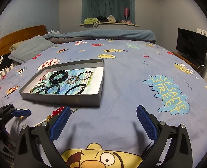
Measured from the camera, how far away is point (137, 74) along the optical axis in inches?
10.20

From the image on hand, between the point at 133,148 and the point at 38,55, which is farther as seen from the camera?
the point at 38,55

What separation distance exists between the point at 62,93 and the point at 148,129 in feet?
0.702

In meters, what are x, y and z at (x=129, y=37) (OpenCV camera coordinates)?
(0.355, -0.625, 0.957)

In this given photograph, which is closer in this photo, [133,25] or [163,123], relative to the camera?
[163,123]

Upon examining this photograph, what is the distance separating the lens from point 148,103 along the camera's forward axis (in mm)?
162

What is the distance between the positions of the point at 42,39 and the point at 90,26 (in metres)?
1.435

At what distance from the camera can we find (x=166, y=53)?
0.505 meters

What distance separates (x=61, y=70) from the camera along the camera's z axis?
1.006 feet

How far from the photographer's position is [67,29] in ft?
6.135

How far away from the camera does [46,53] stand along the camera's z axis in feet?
2.184

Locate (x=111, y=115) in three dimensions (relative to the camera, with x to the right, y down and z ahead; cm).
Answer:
(1.4, 5.9, 14.6)

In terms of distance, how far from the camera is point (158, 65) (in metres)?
0.318

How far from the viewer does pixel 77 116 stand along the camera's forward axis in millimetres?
146

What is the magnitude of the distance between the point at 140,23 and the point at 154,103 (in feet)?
7.916

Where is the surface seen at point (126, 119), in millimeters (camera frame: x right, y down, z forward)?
(42, 65, 135)

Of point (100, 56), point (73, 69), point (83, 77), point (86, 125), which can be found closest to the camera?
point (86, 125)

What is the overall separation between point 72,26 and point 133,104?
2.558 m

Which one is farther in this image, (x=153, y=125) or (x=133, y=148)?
(x=133, y=148)

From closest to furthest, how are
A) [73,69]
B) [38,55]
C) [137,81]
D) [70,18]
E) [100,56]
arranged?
[137,81] → [73,69] → [100,56] → [38,55] → [70,18]

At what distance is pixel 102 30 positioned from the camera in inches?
39.72

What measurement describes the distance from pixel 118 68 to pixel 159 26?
254.6 cm

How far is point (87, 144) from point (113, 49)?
578mm
